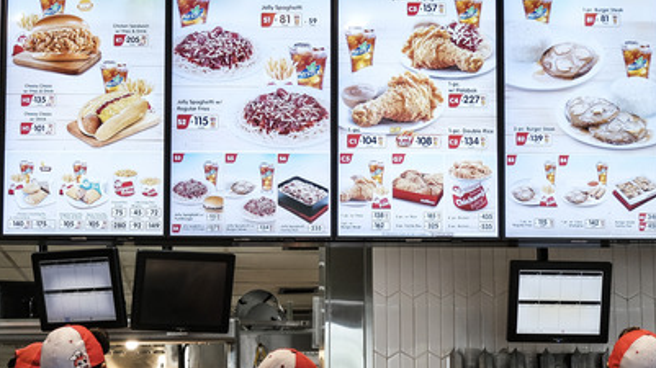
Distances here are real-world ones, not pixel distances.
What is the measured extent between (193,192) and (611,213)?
218cm

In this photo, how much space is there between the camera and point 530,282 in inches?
331

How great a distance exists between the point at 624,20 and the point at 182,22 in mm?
2356

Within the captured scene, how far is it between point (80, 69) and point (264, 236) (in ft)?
4.30

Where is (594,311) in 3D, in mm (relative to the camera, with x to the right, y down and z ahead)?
(1394, 667, 8408)

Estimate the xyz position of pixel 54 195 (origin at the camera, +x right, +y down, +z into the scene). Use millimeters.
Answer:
(-1421, 60, 8205)

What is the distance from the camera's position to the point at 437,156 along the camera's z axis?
8.36 metres

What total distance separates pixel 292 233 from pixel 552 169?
55.5 inches

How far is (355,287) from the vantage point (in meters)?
8.66

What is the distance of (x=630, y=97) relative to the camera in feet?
27.8

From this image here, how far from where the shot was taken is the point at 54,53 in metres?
8.33

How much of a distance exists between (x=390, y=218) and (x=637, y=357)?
1857 mm

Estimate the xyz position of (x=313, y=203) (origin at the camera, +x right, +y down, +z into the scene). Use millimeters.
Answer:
(-77, 102, 8284)

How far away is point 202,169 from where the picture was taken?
8.28m

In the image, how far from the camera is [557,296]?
27.6 ft

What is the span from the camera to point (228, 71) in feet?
27.5

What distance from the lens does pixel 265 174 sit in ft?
27.2

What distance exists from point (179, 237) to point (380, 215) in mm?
1055
